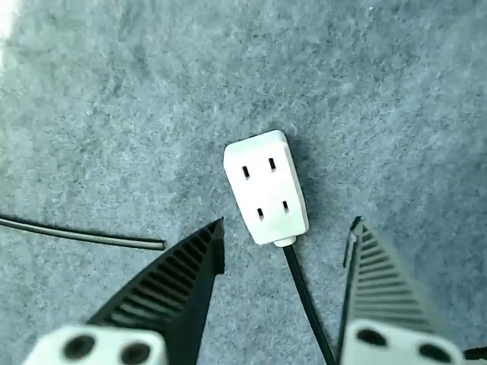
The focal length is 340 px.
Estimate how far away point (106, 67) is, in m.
0.161
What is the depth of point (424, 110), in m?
0.154
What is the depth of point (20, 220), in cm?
19.3
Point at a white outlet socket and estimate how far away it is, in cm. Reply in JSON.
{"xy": [265, 186], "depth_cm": 15.1}
